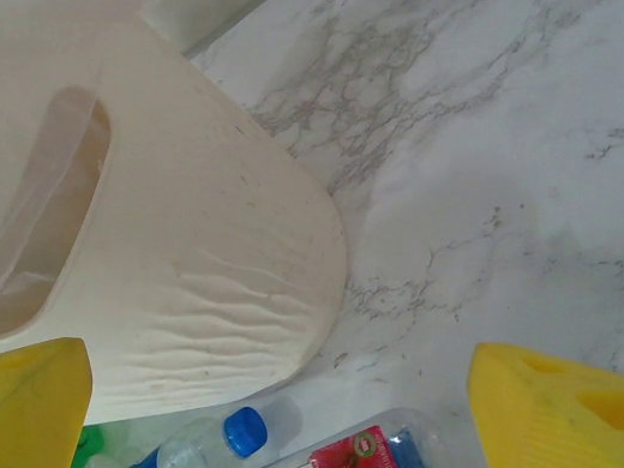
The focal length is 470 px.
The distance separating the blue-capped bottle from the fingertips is 279 millimetres.
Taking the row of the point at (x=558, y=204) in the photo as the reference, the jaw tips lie below it.
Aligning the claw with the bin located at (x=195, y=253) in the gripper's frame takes 40 millimetres left and 49 millimetres down.
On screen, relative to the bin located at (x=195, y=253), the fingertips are lower.
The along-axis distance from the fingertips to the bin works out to 115 millimetres.
